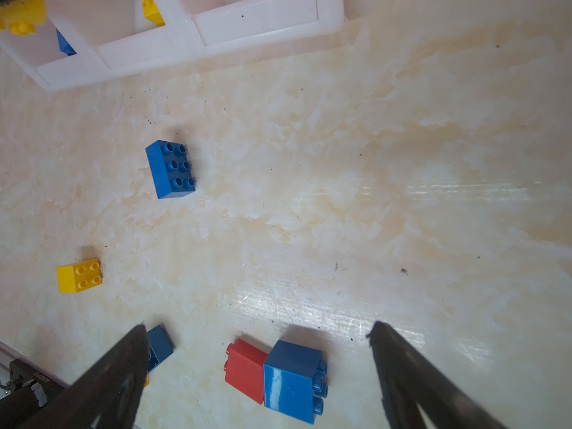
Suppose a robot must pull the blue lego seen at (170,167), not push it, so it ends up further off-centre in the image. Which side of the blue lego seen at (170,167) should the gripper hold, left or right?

Left

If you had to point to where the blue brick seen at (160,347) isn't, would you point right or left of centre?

Right

